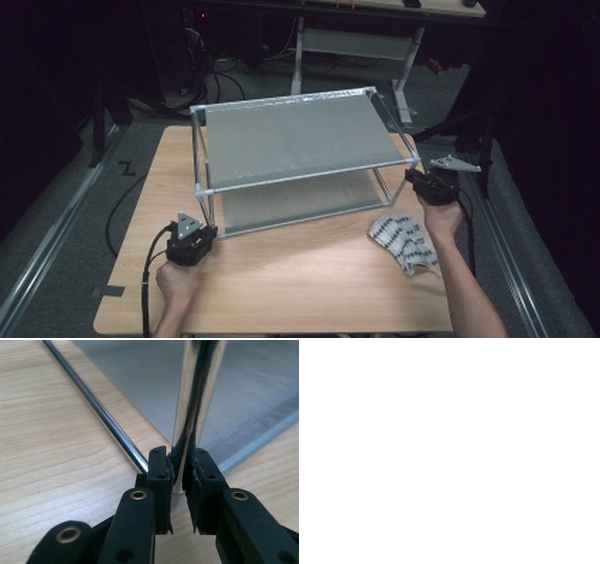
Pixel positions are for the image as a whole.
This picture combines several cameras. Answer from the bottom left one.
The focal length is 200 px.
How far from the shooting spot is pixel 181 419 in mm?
73

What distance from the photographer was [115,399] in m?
0.18

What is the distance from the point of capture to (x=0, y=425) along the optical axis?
0.17m

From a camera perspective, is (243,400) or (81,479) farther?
(243,400)

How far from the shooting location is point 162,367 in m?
0.22

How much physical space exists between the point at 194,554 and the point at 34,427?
149 mm

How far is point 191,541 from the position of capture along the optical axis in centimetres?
11.3

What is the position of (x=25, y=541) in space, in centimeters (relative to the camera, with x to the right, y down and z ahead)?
(-6.9, 5.0, 11.4)

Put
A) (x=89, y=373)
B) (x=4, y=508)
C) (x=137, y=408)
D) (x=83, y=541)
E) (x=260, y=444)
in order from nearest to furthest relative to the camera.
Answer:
(x=83, y=541) < (x=4, y=508) < (x=260, y=444) < (x=137, y=408) < (x=89, y=373)

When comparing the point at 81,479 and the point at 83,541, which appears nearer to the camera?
the point at 83,541

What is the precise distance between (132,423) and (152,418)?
0.02 m

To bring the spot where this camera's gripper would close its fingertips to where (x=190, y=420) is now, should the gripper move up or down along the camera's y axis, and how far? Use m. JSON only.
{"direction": "up", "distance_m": 0.018}

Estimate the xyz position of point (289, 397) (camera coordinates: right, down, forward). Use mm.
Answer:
(134, -52, 187)

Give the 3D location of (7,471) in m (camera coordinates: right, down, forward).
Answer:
(-0.097, 0.013, 0.140)

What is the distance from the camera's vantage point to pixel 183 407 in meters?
0.07

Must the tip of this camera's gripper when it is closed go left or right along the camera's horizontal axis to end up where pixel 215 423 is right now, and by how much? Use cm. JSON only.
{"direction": "right", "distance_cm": 4.1}

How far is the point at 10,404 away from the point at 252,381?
0.23 metres

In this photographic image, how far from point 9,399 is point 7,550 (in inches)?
5.25

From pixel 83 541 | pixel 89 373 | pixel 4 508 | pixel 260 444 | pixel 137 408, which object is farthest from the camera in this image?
pixel 89 373

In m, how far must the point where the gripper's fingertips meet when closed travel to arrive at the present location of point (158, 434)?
0.05

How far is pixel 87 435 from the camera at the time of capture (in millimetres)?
160

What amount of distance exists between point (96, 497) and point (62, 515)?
0.073ft

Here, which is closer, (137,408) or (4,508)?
(4,508)

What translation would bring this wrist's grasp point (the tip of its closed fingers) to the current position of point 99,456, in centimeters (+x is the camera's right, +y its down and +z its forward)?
(-5.1, -0.3, 3.6)

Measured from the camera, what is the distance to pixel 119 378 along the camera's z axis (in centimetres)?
20.5

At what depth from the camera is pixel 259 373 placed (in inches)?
8.25

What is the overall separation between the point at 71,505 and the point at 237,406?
158mm
